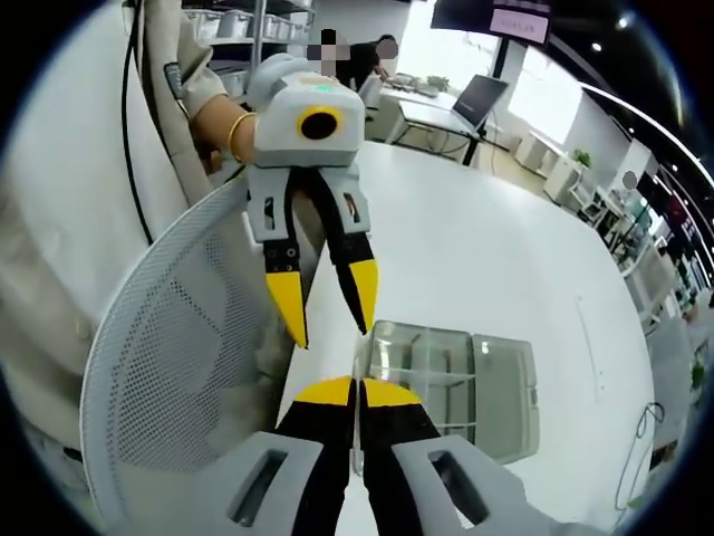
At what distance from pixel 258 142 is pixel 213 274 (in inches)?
5.49

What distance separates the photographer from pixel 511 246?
438 millimetres

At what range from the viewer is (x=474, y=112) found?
24.69 inches

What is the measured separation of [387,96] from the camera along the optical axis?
1.654m

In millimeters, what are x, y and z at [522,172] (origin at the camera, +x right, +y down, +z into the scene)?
(2847, -1739, 3069)

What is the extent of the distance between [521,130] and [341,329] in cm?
519.4

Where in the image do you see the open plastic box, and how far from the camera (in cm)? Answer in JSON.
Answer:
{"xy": [502, 391], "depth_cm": 22.1}

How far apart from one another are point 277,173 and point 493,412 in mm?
319

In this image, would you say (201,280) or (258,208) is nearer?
(258,208)

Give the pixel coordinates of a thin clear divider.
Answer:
(360,366)

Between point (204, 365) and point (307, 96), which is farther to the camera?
point (204, 365)

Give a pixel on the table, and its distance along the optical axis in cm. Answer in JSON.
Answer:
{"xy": [480, 223], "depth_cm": 46.8}

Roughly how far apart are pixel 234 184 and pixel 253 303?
13.2 centimetres

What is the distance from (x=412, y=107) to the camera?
745mm

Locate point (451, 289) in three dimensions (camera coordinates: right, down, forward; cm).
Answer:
(14.3, 2.5, 34.1)

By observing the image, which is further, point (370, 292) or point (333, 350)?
point (333, 350)

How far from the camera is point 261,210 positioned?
143 mm

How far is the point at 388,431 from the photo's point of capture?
0.209 ft

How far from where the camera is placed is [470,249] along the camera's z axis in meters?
0.406

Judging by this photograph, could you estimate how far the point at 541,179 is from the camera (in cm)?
317.5
